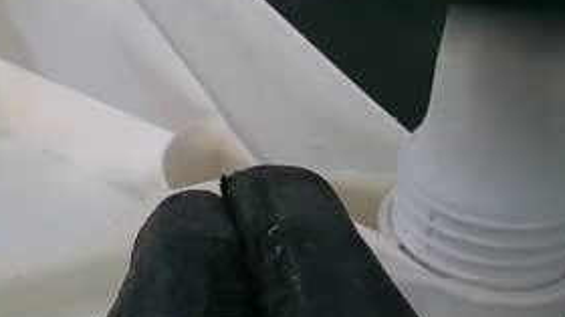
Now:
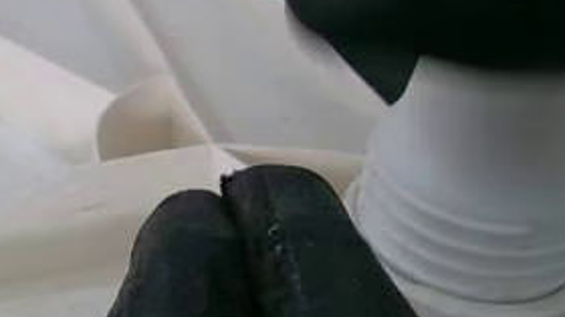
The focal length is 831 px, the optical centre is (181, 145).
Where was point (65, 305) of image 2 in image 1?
out of view
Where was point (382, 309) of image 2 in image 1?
on the gripper
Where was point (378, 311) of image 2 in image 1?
on the gripper
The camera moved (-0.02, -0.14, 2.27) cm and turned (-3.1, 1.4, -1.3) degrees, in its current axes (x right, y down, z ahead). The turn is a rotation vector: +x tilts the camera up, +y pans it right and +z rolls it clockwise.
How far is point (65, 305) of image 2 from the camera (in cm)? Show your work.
Match in image 1: out of view, so can't triangulate
Depth by eye: about 15.6 cm
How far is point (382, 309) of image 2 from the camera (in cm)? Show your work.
Match in image 1: it moves with the camera, so can't triangulate
Depth by eye: about 6.4 cm
